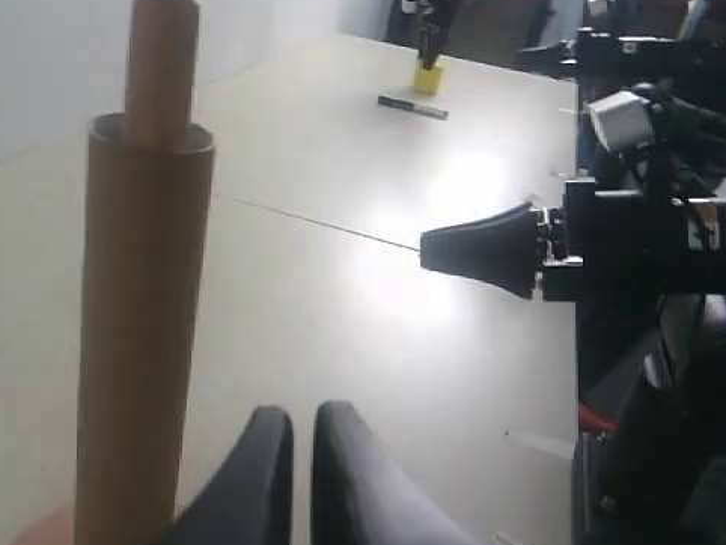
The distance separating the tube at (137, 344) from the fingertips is 0.196 m.
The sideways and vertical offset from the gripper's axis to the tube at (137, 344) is 0.069 m left and 0.054 m down.
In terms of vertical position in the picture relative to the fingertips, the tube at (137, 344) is further up.
